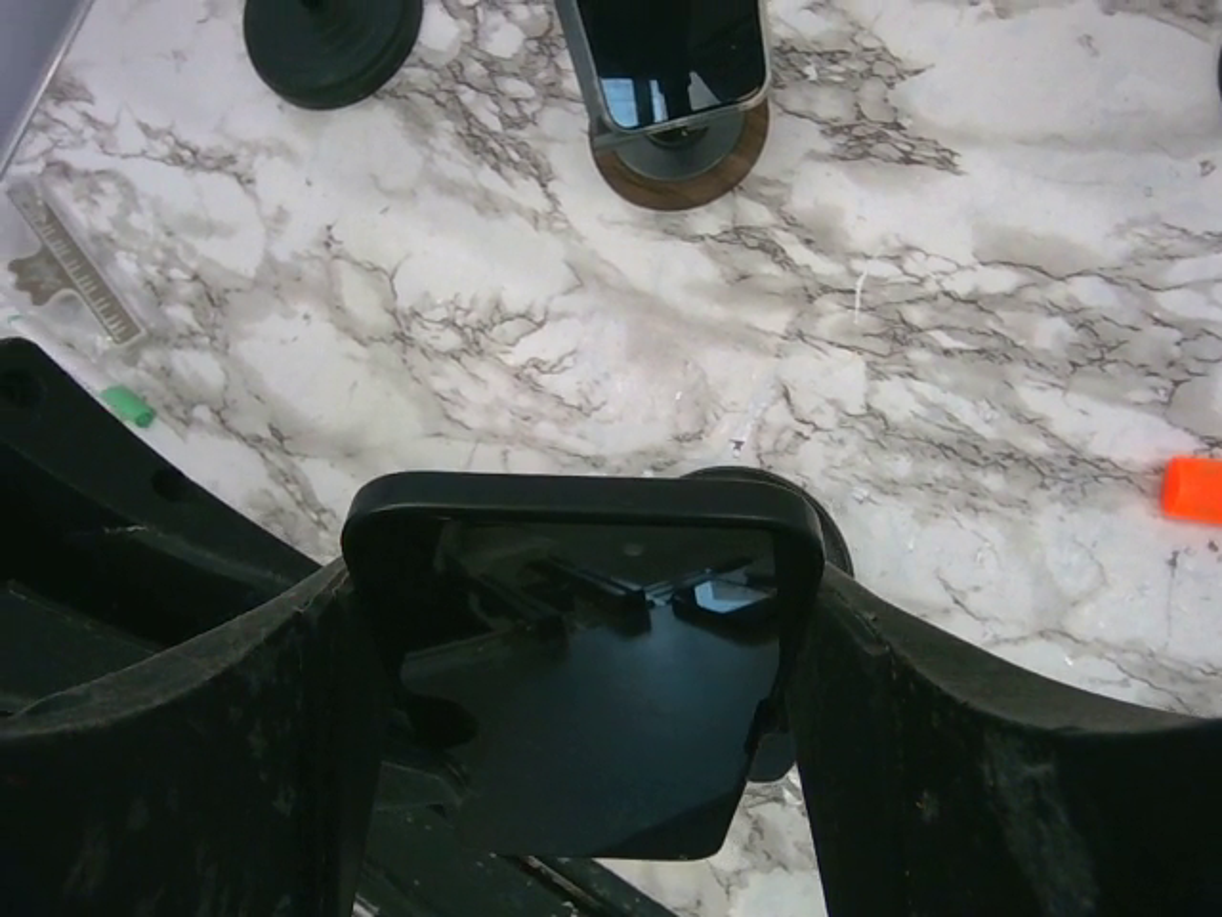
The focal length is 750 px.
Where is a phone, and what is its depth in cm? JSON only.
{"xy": [583, 629], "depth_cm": 12.1}
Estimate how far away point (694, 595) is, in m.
0.114
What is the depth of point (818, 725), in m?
0.115
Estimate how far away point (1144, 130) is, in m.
0.342
